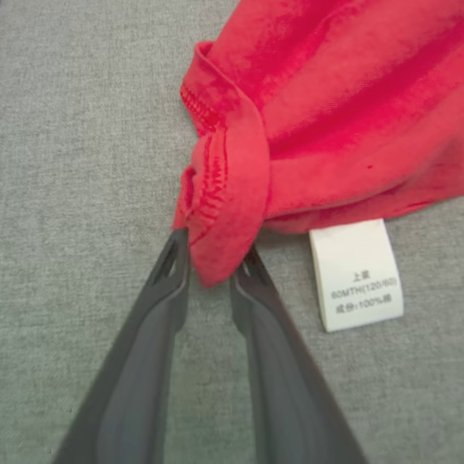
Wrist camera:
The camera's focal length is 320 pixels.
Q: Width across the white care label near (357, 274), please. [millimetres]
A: 26 millimetres
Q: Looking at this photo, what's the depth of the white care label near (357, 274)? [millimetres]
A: 98 millimetres
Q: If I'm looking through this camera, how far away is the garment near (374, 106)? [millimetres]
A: 113 millimetres
